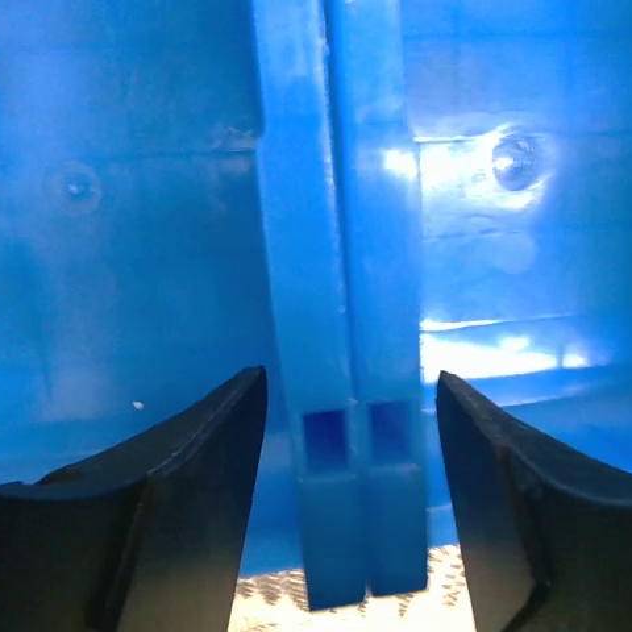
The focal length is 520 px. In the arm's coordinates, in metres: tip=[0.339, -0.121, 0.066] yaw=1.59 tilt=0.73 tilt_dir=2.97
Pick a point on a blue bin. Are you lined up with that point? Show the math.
Blue bin: at (361, 198)
Spot straight below the gripper: (350, 383)
Gap right in the image ~ -0.003 m
Gap up in the image ~ 0.050 m
Image right, in the arm's axes = (cos(yaw), sin(yaw)) = (cos(1.59), sin(1.59)) = (-0.019, 1.000)
Image up, in the arm's axes = (-sin(yaw), cos(yaw)) = (-1.000, -0.019)
Move = gap right * image right + gap up * image up = -0.003 * (-0.019, 1.000) + 0.050 * (-1.000, -0.019) = (-0.050, -0.004) m
Goal = tip + move = (0.339, -0.121) + (-0.050, -0.004) = (0.289, -0.125) m
Length of the move = sqrt((-0.050)**2 + (-0.004)**2) = 0.050 m
Lined up (within 0.02 m)? 0.050 >= 0.02, so no
